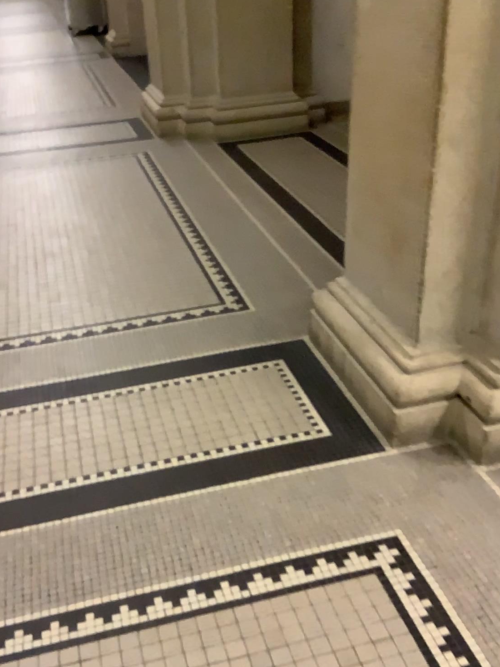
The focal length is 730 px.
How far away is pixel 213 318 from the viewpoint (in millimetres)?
2921

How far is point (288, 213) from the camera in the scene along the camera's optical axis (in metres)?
3.96

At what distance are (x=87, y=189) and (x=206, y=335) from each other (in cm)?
208

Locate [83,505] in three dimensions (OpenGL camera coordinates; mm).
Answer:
(-453, -471, -1962)

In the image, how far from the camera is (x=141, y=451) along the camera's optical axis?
217 centimetres

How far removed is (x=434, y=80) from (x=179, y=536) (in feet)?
4.27

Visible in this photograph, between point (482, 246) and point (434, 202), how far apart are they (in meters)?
0.19

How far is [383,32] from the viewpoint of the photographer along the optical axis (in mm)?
1993

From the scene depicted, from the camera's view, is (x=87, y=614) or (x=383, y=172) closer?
(x=87, y=614)

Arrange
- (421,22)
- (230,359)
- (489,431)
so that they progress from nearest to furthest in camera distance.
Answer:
(421,22), (489,431), (230,359)

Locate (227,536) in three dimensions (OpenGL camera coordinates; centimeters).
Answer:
(-6, -52, -184)

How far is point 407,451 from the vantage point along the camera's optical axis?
2.13 metres

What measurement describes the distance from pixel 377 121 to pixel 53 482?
1374mm

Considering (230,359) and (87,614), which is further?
(230,359)

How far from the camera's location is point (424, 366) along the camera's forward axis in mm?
2098

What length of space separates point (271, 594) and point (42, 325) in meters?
1.67

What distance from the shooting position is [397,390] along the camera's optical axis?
6.90 ft

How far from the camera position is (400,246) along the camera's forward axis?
213 centimetres

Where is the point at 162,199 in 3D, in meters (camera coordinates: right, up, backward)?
(-0.51, 0.77, -4.24)

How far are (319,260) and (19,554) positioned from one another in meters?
2.02

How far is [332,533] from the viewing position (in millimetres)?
1842

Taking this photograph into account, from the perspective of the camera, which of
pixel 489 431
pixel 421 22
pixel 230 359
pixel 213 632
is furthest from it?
pixel 230 359
